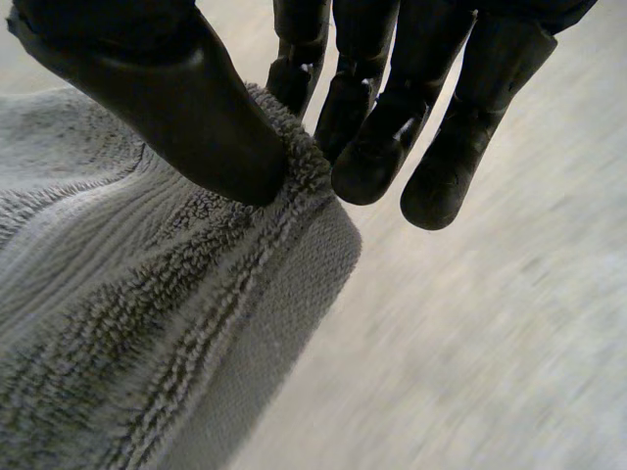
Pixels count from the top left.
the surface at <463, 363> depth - 502mm.
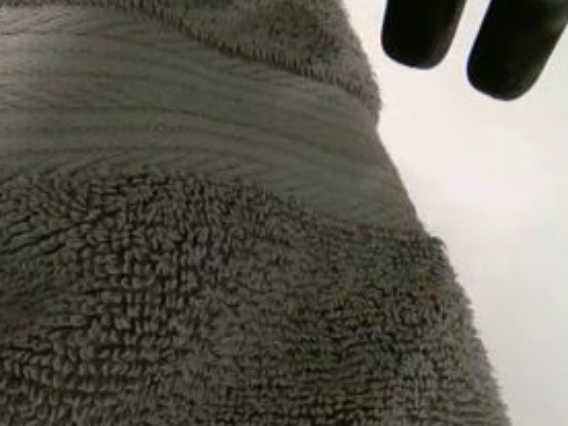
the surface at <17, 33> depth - 158mm.
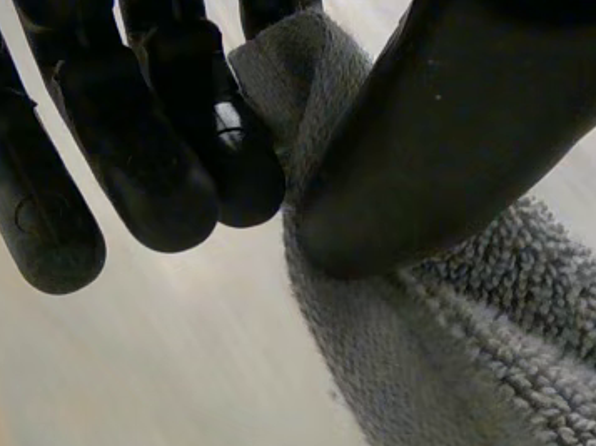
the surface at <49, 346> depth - 518mm.
